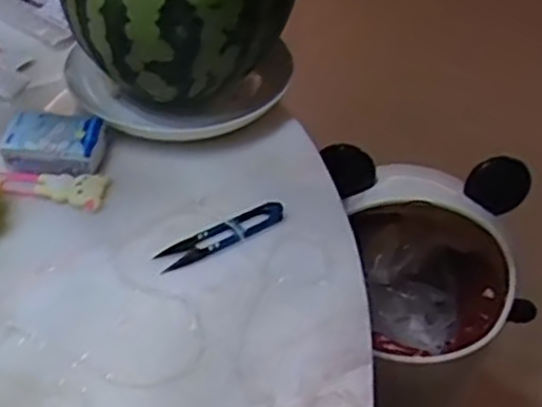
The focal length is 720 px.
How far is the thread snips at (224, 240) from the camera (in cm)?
52.0
